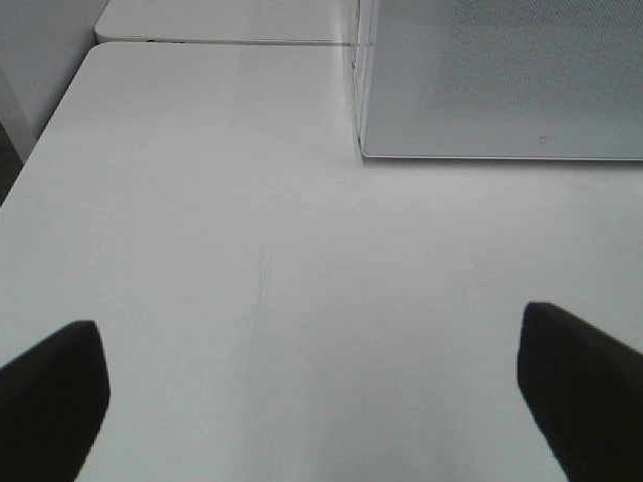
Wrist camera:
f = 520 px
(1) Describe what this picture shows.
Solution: Two black gripper fingers reach in over a bare, lightly marked white surface, with a grey panel at the upper right.
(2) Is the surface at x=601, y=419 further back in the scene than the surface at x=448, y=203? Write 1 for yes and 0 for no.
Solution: 0
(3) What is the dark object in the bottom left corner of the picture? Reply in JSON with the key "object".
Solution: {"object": "gripper finger"}
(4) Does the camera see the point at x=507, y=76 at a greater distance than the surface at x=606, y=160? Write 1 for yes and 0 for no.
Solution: 0
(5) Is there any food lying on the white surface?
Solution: No, there is no food on the white surface.
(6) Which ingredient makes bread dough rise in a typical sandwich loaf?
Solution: Yeast
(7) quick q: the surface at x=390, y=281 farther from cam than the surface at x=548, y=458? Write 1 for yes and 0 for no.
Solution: 1
